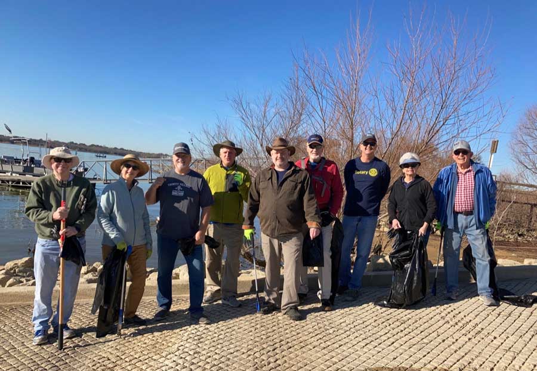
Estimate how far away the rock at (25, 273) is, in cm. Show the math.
Edge pixels: (15, 271), (33, 273)
Physical size ≈ 39.7 cm
Apparent size = sqrt((33 - 15)^2 + (273 - 271)^2) = 18 px
Focal length ≈ 370 px
Depth = focal length * physical size / apparent size = 370 * 39.7 / 18 = 816.1 cm
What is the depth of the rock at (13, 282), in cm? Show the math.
Edge pixels: (4, 286), (21, 281)
Physical size ≈ 28.8 cm
Apparent size = sqrt((21 - 4)^2 + (286 - 281)^2) = 18 px
Depth = focal length * physical size / apparent size = 370 * 28.8 / 18 = 592.0 cm
